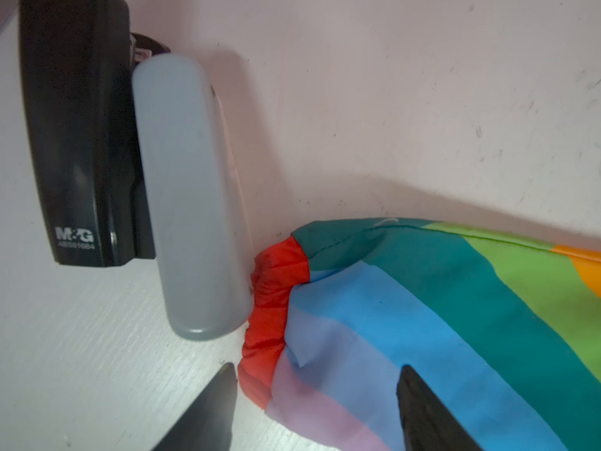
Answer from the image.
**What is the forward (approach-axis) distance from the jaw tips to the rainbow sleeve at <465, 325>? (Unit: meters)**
Roughly 0.039 meters.

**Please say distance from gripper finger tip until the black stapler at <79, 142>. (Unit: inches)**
Roughly 4.6 inches.

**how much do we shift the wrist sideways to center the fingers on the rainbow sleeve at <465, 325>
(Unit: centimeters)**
Right: 8.0 centimeters.

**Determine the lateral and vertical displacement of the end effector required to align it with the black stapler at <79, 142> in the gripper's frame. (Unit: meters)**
Left: 0.083 meters, then up: 0.072 meters.

